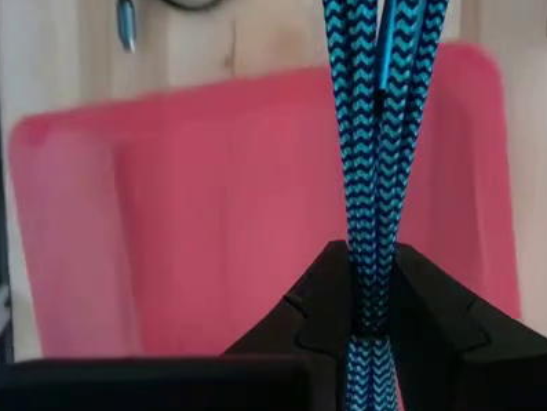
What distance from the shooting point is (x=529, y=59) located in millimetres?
213

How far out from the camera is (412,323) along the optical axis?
0.268 ft

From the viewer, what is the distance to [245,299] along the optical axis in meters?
0.294

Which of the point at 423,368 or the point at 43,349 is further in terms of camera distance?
the point at 43,349

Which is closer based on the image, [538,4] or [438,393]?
[438,393]

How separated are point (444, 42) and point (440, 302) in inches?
7.76

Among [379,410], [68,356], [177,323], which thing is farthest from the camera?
[68,356]

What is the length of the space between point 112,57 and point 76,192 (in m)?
0.095

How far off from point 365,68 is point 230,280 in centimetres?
23.5

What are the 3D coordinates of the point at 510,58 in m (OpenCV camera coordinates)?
(0.123, -0.076, 0.216)

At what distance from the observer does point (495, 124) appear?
22.3 cm

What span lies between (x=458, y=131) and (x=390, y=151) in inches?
6.74

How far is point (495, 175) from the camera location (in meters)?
0.226

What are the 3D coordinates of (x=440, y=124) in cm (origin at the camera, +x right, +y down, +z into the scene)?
(9.1, -4.4, 23.3)

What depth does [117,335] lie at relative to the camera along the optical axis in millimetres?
335

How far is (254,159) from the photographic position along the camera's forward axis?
0.278 m

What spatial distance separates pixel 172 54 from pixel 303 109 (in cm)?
9.4

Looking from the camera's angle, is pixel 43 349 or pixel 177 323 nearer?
pixel 177 323

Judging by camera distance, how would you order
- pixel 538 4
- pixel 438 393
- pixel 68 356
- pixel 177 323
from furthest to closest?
pixel 68 356 > pixel 177 323 > pixel 538 4 > pixel 438 393

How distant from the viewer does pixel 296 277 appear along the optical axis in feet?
0.912

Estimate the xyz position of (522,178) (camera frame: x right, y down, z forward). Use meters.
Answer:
(0.132, -0.014, 0.222)

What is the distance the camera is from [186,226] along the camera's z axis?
30.3 cm

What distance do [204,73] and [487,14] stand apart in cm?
16.7
